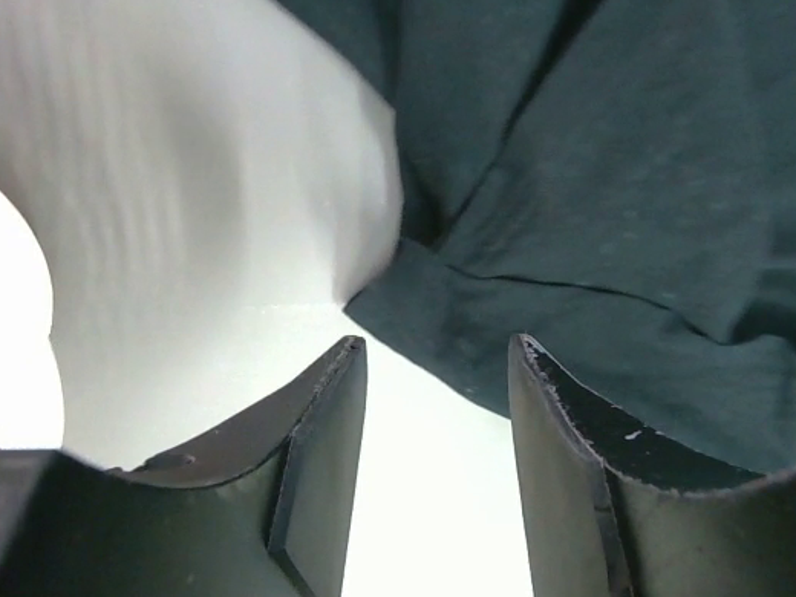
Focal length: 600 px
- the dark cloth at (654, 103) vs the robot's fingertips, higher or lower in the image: Higher.
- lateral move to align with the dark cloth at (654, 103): Right by 2.7 inches.
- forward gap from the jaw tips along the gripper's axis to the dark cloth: 3.3 inches.
